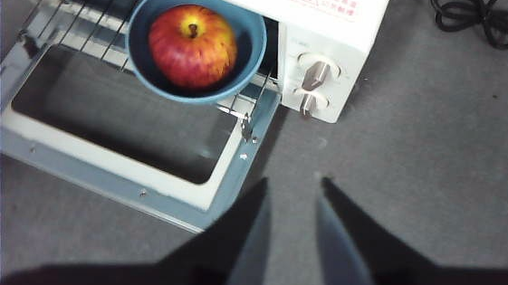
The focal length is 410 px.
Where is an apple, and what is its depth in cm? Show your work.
Position in the image: (193, 46)
Edge pixels: (170, 9), (216, 82)
Size in the image = √((216 − 170)² + (82 − 9)²) = 86 px
True size ≈ 7.2 cm
Depth = focal length × true size / size in the image = 410 × 7.2 / 86 = 34.3 cm
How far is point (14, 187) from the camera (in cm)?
43.2
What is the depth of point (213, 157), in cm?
45.7
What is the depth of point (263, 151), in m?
0.463
